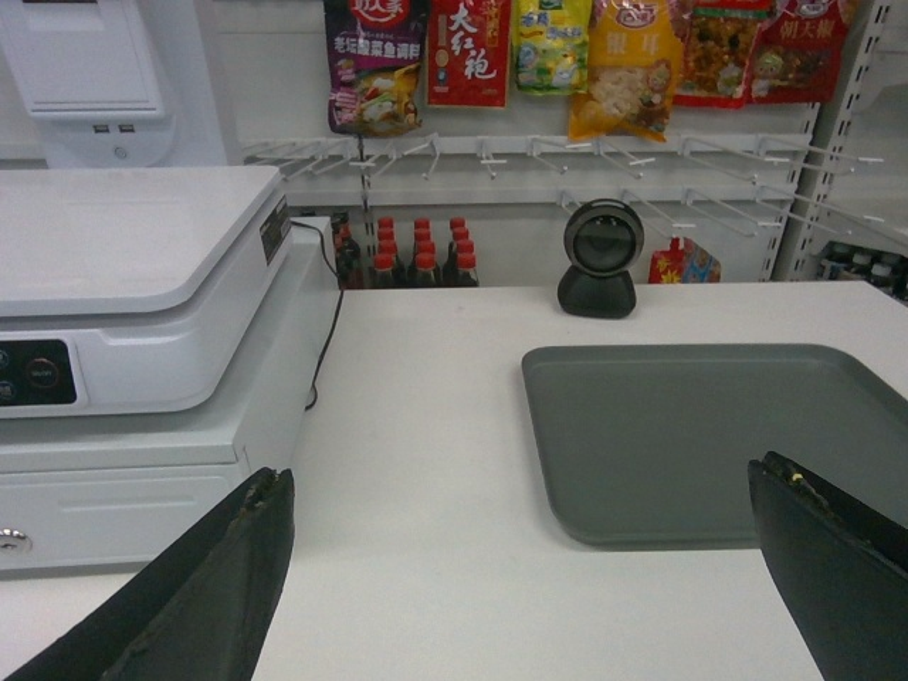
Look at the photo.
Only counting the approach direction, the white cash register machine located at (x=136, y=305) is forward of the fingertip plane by 19.1 cm.
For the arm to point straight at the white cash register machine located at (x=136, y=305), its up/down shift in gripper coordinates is 5.8 cm down.
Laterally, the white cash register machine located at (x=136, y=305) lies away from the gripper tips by 17.7 cm to the left.
